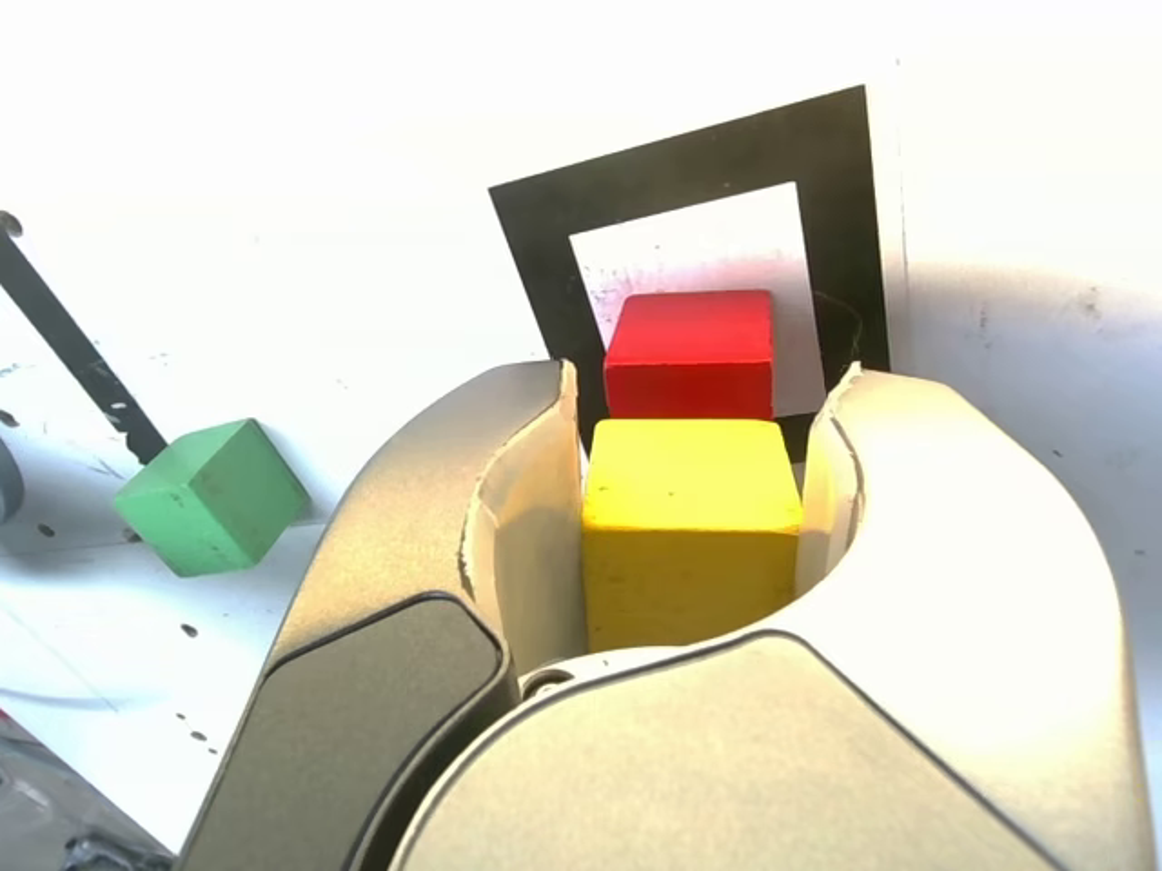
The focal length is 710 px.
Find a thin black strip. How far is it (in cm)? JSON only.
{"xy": [69, 338], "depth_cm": 26.1}
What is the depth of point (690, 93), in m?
0.171
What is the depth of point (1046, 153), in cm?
16.3
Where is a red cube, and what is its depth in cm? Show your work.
Location: (690, 352)
Endpoints: (607, 351), (774, 355)
Apparent size = √((774 − 607)² + (355 − 351)²) = 167 px
True size ≈ 4.1 cm
Distance = focal length × true size ÷ apparent size = 710 × 4.1 ÷ 167 = 17.4 cm
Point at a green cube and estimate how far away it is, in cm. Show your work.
Location: (211, 494)
Endpoints: (158, 556), (271, 443)
Apparent size = √((271 − 158)² + (556 − 443)²) = 160 px
True size ≈ 5.7 cm
Distance = focal length × true size ÷ apparent size = 710 × 5.7 ÷ 160 = 25.3 cm
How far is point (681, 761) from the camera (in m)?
0.054
